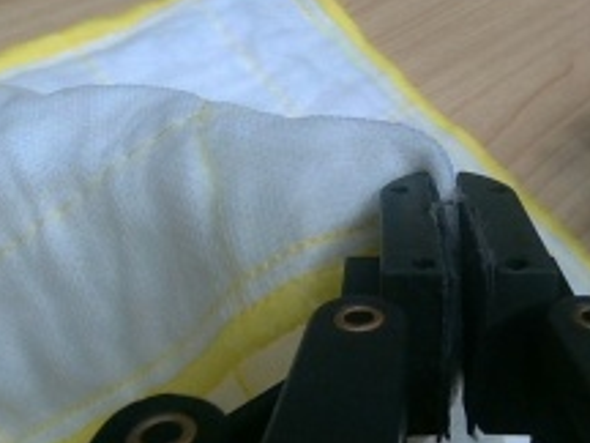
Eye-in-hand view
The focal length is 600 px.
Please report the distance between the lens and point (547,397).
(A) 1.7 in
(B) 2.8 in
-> (B) 2.8 in
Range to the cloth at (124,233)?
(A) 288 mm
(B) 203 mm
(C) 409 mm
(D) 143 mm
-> (D) 143 mm
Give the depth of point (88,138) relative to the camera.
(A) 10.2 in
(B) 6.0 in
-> (B) 6.0 in
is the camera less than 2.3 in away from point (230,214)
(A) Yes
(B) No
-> (B) No
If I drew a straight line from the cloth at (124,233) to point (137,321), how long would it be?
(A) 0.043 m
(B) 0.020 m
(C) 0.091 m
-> (B) 0.020 m
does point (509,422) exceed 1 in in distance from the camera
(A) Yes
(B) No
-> (A) Yes
